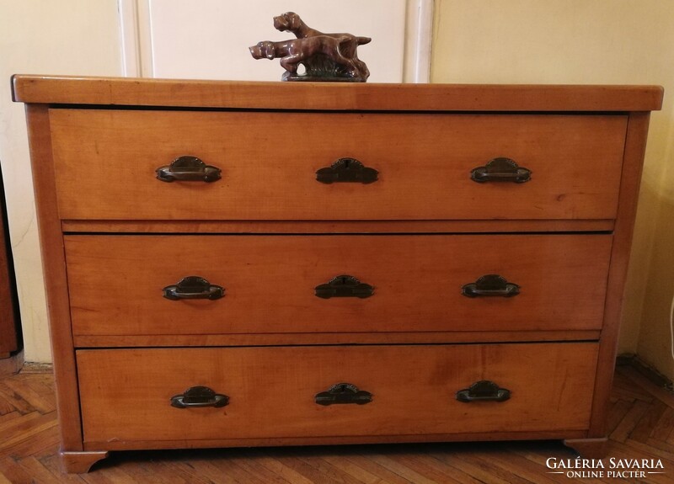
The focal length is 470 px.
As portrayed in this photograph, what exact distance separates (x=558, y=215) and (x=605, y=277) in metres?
0.17

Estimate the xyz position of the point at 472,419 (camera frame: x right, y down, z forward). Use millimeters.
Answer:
(298, 392, 1045)

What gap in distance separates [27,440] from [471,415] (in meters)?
1.04

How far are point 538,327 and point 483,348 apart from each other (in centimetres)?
12

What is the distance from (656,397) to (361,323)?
3.22 ft

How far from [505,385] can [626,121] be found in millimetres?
590

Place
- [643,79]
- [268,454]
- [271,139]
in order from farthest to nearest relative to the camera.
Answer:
1. [643,79]
2. [268,454]
3. [271,139]

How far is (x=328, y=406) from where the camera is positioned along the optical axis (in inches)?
40.0

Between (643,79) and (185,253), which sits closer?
(185,253)

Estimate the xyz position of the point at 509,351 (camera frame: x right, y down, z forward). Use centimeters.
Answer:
(37, 23, 101)

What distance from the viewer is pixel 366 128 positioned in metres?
0.89

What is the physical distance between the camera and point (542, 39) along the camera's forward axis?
4.40ft

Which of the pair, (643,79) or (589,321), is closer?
(589,321)

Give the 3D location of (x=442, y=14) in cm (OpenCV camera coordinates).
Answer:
(29, -63, 131)

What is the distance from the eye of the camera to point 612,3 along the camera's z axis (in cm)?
133

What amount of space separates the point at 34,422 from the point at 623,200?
4.79 ft

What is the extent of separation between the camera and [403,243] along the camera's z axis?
94cm

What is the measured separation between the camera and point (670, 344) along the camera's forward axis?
1.40 meters

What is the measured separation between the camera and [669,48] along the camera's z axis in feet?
4.42

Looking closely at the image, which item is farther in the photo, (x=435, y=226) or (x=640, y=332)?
(x=640, y=332)

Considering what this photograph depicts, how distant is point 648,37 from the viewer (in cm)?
135

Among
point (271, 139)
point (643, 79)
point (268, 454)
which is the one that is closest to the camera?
point (271, 139)

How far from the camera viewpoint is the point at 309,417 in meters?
1.02
